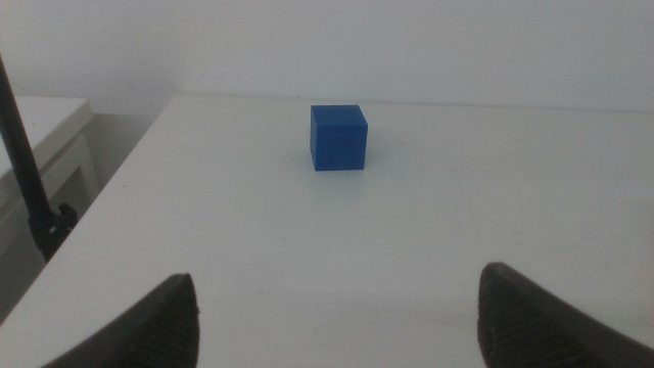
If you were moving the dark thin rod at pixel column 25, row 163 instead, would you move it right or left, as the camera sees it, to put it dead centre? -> Right
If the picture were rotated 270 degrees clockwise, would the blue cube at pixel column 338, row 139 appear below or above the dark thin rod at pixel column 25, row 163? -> Above
